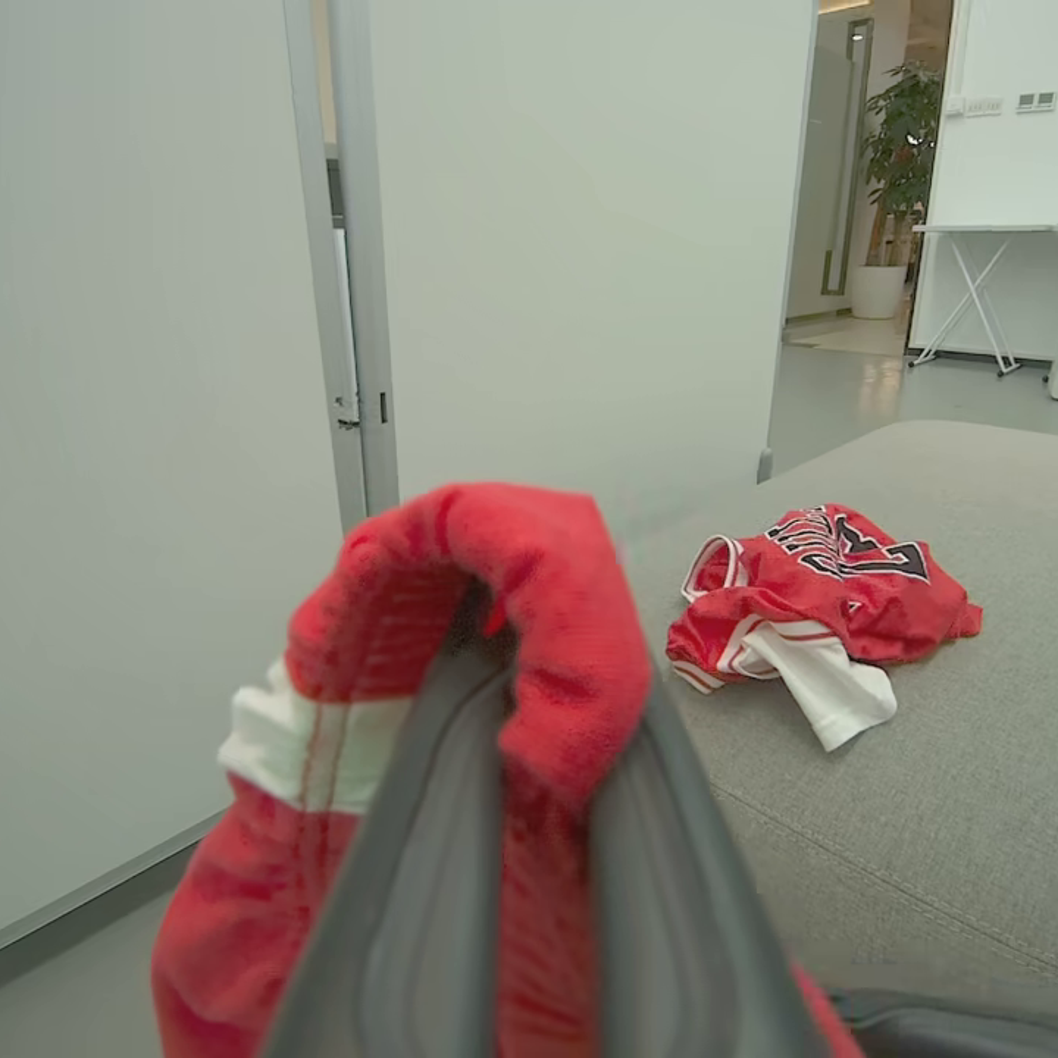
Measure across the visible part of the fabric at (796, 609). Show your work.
Real size: about 17.5 cm
Endpoints: (695, 561), (904, 661)
Size in pixels = sqrt((904 - 695)^2 + (661 - 561)^2) = 232 px
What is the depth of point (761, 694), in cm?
50.5
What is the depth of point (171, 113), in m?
0.596
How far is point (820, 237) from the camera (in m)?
4.116
